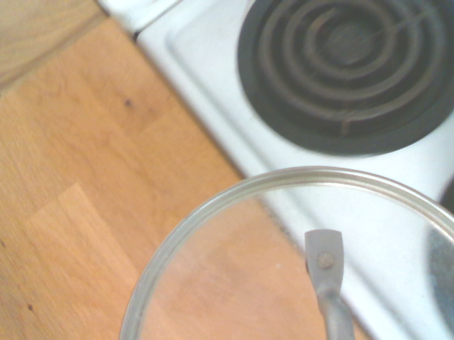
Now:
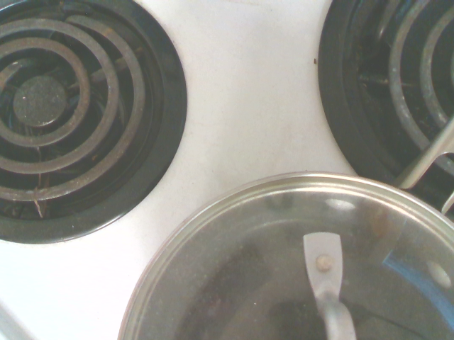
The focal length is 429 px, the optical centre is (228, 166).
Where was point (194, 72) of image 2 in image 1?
out of view
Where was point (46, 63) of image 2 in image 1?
[355, 13]
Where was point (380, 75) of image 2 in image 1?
out of view
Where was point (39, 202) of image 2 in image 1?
[345, 122]
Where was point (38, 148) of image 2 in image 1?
[347, 80]
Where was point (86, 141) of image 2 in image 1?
[390, 77]
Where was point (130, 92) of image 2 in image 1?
[429, 41]
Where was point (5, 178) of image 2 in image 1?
[317, 100]
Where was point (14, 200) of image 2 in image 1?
[325, 118]
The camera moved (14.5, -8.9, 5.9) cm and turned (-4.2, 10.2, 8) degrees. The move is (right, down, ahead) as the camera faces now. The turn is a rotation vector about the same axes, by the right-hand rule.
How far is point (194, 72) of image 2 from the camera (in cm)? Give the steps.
Match in image 1: out of view, so can't triangulate
Estimated depth ≈ 30.1 cm
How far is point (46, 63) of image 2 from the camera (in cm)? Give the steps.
Match in image 1: (355, 13)
Lens distortion: small
Corrected for the turn = (355, 13) rotated by (4.2, -10.2, -8) degrees = (254, -29)
Disparity in x = 254 - 46 = 208 px
Pixels from centre = 254 - 228 = 26 px
Depth = (focal length · move right - pixels from centre · move ahead) / disparity = (429 · 14.5 - 26 · 5.9) / 208 = (6220.5 - 153.4) / 208 = 6067.1 / 208 = 29.2 cm
